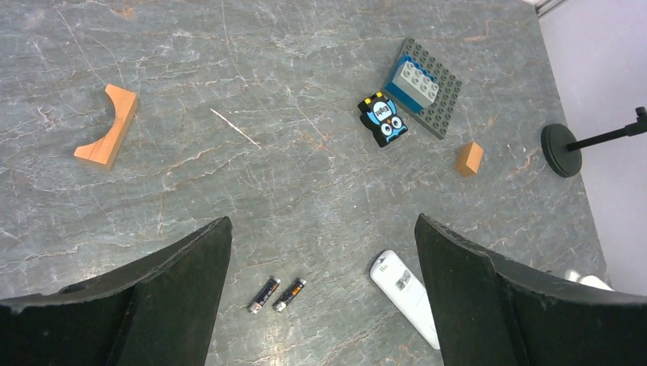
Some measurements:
How far forward until the jaws are level with the batteries located at [290, 294]? (in centimeters) 5.3 centimeters
For alignment with the batteries located at [290, 294], would you move the gripper left or right? left
